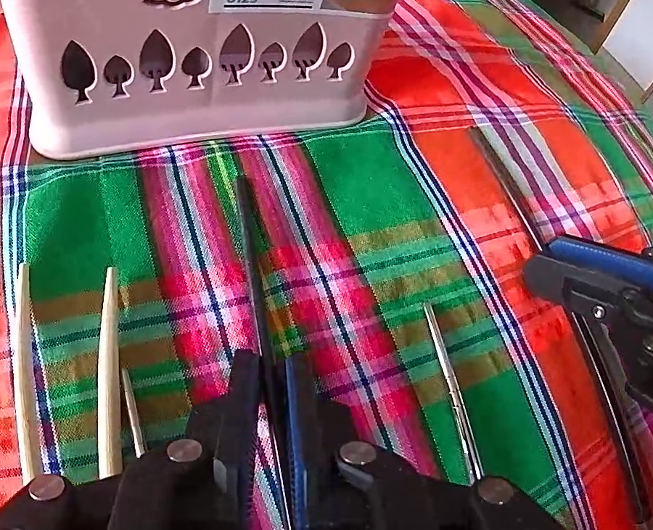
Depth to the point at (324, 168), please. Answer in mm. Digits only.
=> 170
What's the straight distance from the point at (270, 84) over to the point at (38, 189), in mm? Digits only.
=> 95
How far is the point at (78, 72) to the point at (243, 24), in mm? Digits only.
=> 59
